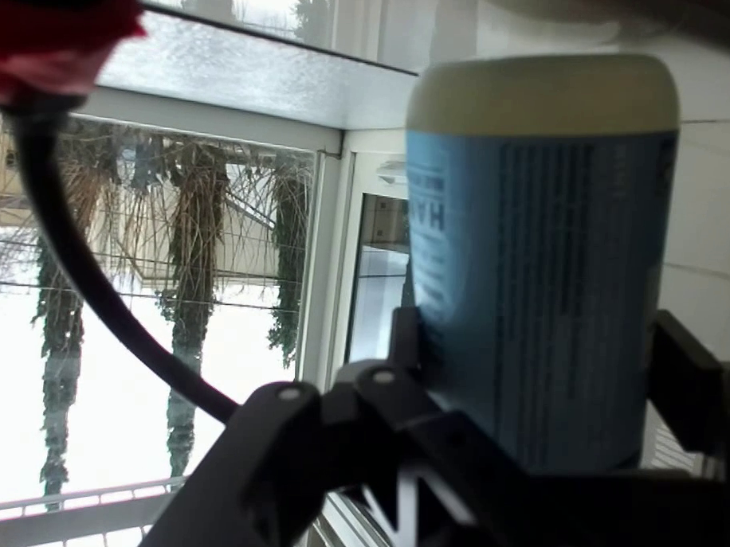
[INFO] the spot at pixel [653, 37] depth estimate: 14.7cm.
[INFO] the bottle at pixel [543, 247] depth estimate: 11.8cm.
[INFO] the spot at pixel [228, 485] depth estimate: 9.2cm.
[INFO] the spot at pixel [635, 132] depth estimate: 11.3cm.
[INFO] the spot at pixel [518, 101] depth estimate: 11.4cm.
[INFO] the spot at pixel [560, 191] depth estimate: 11.4cm.
